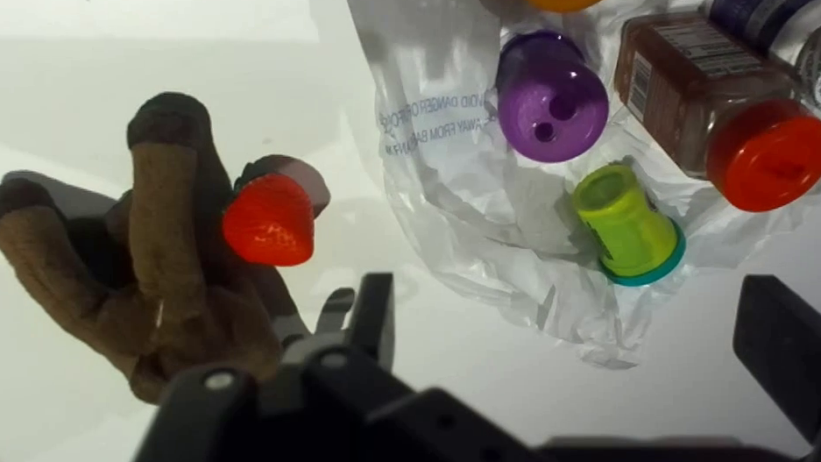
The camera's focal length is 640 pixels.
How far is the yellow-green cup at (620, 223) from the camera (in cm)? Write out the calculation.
Actual size ≈ 7.0 cm
Edge pixels: (584, 177), (663, 277)
Size in the image = √((663 - 584)² + (277 - 177)²) = 127 px
Depth = focal length · actual size / size in the image = 640 · 7.0 / 127 = 35.3 cm
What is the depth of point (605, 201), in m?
0.35
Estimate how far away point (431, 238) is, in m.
0.33
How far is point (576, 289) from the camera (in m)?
0.31
